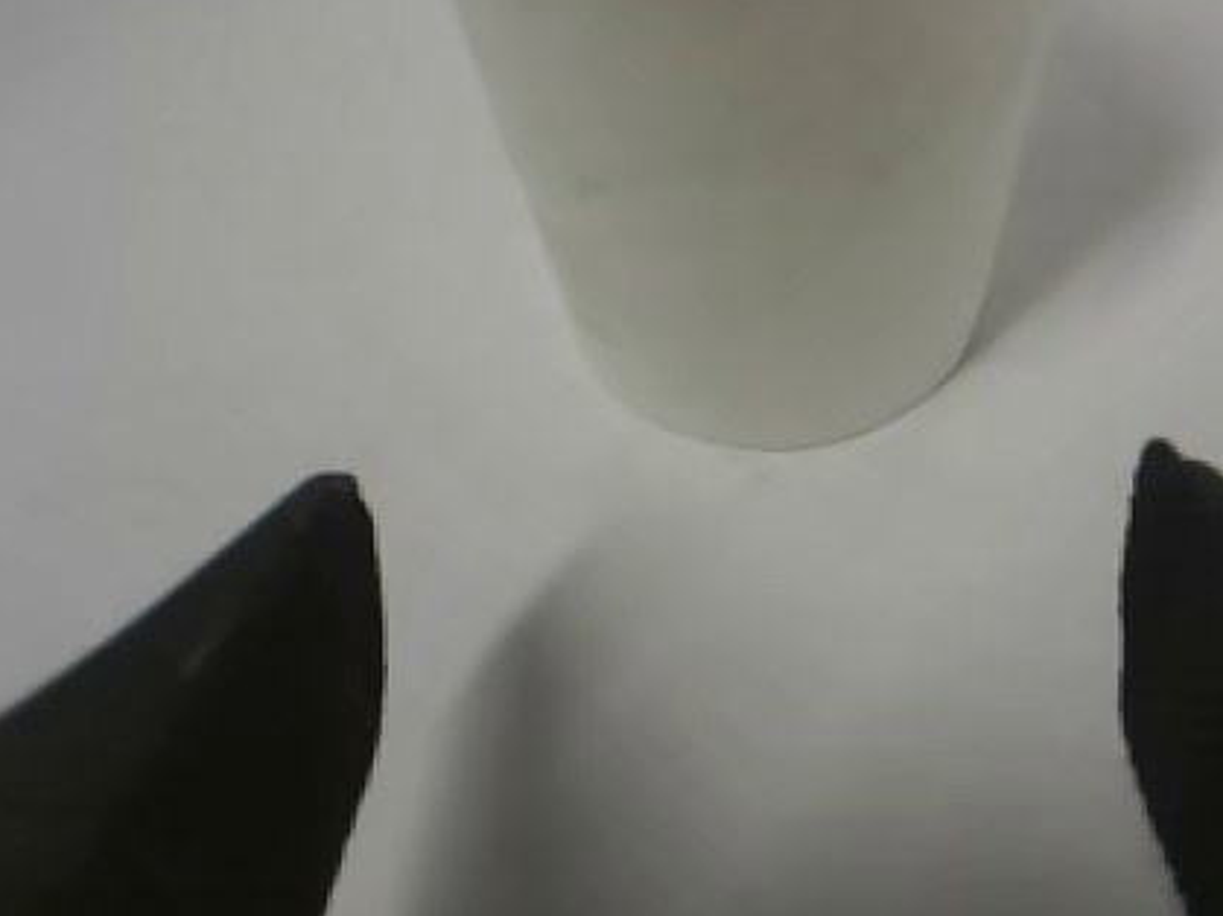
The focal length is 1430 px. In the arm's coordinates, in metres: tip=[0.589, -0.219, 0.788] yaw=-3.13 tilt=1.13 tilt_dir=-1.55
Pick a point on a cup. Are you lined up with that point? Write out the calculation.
Cup: at (769, 170)
Spot straight below the gripper: (753, 699)
Gap right in the image ≈ 0.001 m
Gap up in the image ≈ 0.029 m
Image right, in the arm's axes = (cos(yaw), sin(yaw)) = (cos(-3.13), sin(-3.13)) = (-1.000, -0.012)
Image up, in the arm's axes = (-sin(yaw), cos(yaw)) = (0.012, -1.000)
Move = gap right × image right + gap up × image up = 0.001 × (-1.000, -0.012) + 0.029 × (0.012, -1.000) = (-0.001, -0.029) m
New position = tip + move = (0.589, -0.219) + (-0.001, -0.029) = (0.588, -0.248) m
Distance to move = √((-0.001)² + (-0.029)²) = 0.029 m
Lined up (within 0.02 m)? 0.029 ≥ 0.02, so no
